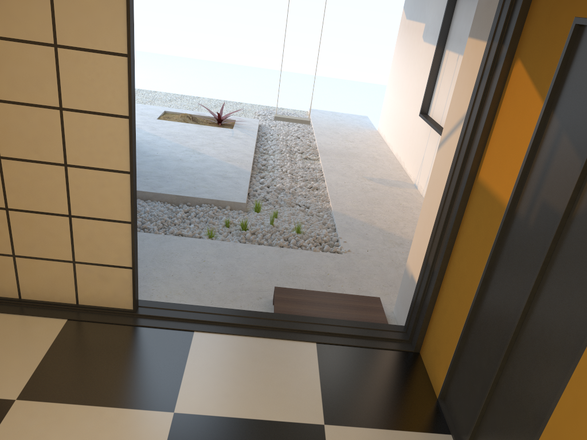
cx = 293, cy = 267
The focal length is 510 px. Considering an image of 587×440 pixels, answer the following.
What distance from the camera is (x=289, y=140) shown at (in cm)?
700

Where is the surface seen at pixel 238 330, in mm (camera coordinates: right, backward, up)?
(-299, -2766, -345)

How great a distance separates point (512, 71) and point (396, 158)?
15.9 feet

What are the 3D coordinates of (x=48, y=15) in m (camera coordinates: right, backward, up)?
(-1.00, -2.07, 1.03)

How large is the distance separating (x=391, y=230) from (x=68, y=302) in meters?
2.89

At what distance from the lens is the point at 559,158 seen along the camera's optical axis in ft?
5.66

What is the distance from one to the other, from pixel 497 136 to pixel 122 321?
80.6 inches

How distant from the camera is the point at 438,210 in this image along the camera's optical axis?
105 inches

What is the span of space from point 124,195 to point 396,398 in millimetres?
1649

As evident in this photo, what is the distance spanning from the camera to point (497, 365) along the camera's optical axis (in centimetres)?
195

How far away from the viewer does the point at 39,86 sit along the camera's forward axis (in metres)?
2.20

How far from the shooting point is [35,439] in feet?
6.51

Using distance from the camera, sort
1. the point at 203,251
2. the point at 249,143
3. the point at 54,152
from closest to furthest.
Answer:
the point at 54,152
the point at 203,251
the point at 249,143

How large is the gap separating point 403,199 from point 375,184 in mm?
459

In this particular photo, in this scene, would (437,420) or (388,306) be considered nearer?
(437,420)

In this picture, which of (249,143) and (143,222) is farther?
(249,143)

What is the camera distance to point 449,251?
2518 millimetres

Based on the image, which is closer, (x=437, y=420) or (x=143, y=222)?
(x=437, y=420)

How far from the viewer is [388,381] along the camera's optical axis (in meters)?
2.57

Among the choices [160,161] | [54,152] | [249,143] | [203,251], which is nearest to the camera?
[54,152]

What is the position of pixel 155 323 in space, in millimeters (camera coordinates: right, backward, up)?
(-741, -2719, -302)

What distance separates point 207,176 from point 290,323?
265cm

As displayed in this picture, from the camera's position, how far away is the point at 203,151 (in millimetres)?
5783
